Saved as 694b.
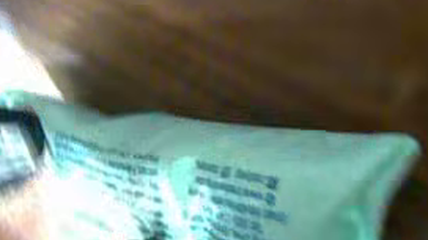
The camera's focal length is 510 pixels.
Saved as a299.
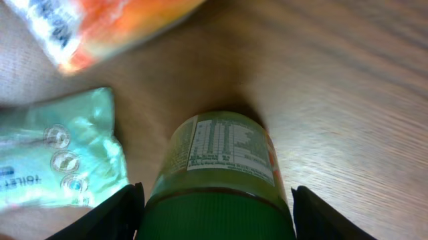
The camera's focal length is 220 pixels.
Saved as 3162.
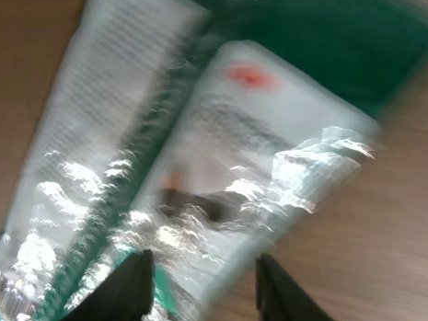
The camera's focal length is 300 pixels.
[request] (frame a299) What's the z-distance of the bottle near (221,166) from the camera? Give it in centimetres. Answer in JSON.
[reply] {"result_cm": 8.3}
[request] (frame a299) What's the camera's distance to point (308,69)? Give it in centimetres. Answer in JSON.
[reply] {"result_cm": 11.4}
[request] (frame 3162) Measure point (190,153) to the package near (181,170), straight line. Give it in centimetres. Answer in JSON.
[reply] {"result_cm": 1.1}
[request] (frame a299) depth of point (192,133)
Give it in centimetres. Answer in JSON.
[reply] {"result_cm": 10.6}
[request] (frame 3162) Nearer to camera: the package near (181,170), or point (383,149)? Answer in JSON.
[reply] {"result": "point (383,149)"}
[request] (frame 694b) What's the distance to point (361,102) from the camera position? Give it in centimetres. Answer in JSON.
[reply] {"result_cm": 7.9}
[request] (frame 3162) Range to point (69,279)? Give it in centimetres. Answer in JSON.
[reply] {"result_cm": 18.7}
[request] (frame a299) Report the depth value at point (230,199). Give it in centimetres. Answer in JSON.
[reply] {"result_cm": 7.1}
